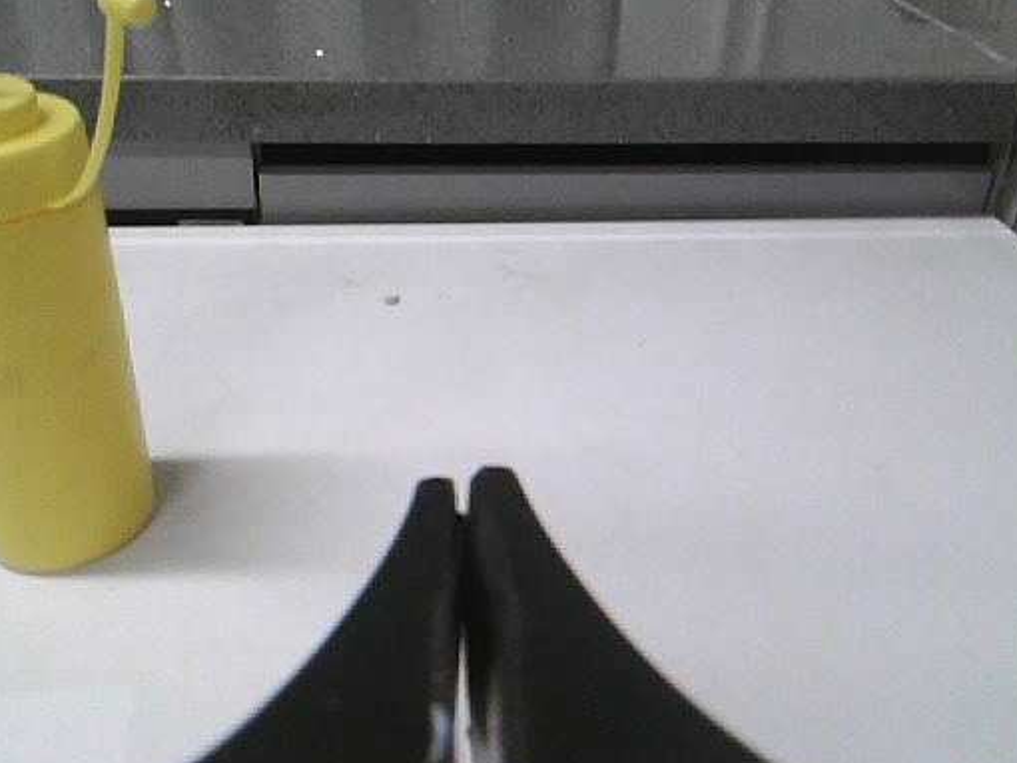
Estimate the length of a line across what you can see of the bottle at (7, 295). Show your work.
True size ~ 17.2 cm
Edge pixels: (6, 564), (9, 76)
Apparent size = sqrt((9 - 6)**2 + (564 - 76)**2) = 488 px
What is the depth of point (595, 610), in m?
0.084
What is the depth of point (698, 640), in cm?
33.5
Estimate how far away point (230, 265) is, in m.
0.558
